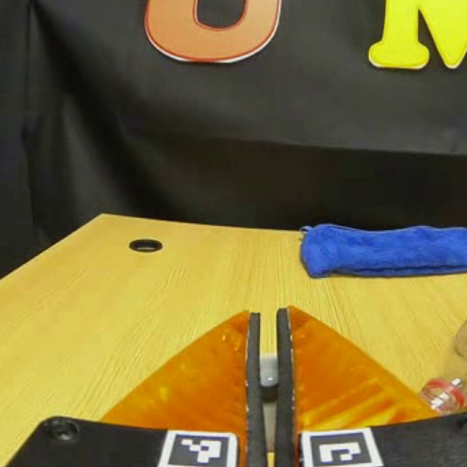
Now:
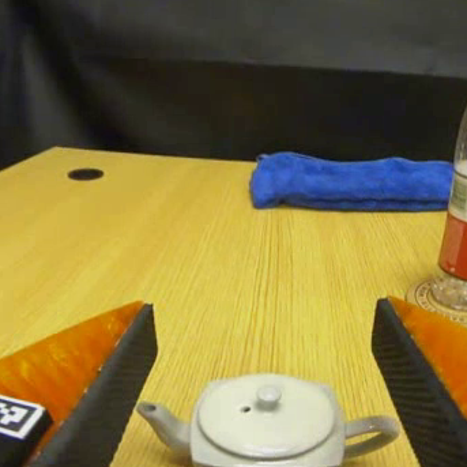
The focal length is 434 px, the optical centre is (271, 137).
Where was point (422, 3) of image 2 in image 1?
[447, 87]
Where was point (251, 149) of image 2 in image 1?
[289, 218]
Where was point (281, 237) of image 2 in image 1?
[341, 304]
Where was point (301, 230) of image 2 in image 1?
[356, 297]
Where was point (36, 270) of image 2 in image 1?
[144, 346]
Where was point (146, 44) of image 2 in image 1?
[193, 119]
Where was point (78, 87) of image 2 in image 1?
[121, 154]
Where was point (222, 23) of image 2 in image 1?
[267, 103]
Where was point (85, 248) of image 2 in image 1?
[179, 323]
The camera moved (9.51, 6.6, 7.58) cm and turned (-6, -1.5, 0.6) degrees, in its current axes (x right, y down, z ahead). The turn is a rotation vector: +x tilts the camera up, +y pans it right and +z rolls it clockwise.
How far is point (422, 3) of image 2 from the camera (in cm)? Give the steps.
In image 1: (447, 87)
Lens distortion: too large to triangulate
Depth by eye ≈ 66.0 cm
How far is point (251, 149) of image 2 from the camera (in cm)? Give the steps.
In image 1: (289, 218)
Lens distortion: too large to triangulate
Depth by eye ≈ 74.8 cm
